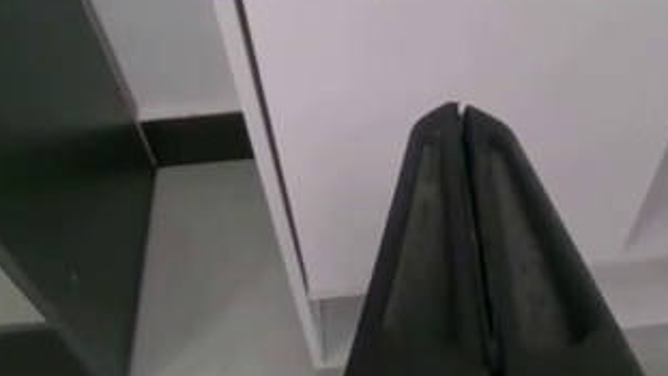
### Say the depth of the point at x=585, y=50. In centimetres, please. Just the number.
28

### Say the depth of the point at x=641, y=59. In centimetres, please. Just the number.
29

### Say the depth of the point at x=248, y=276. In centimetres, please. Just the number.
55

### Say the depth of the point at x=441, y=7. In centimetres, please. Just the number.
26

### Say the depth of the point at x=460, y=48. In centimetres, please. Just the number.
28

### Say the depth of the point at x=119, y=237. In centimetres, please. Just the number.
52

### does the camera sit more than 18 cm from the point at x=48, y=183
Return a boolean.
True

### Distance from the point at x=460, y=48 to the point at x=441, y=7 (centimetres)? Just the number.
2

